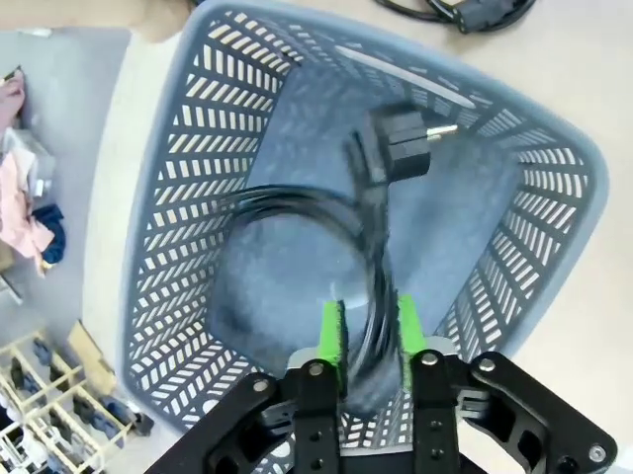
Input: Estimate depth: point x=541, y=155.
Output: Estimated at 18.0 cm.
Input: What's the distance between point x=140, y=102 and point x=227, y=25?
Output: The distance is about 148.5 cm.
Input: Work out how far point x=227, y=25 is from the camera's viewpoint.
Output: Looks like 17.2 cm.
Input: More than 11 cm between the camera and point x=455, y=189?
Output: Yes.
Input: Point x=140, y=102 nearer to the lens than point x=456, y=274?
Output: No.
